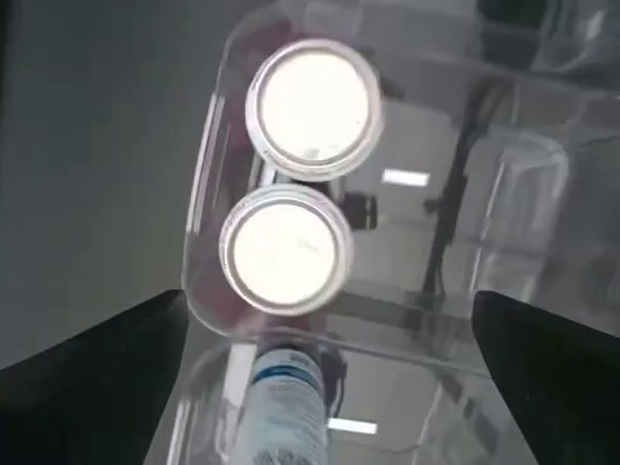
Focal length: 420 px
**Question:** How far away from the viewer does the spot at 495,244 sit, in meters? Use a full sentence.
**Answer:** From the viewpoint of this photo, the spot at 495,244 is 0.322 meters away.

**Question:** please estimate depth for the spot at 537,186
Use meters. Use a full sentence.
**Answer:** Relative to the camera, the spot at 537,186 sits at a depth of 0.318 meters.

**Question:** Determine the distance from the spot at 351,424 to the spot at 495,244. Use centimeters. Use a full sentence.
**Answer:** The Euclidean distance from the spot at 351,424 to the spot at 495,244 measures 18.1 centimeters.

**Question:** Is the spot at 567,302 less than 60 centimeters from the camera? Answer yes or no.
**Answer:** Yes

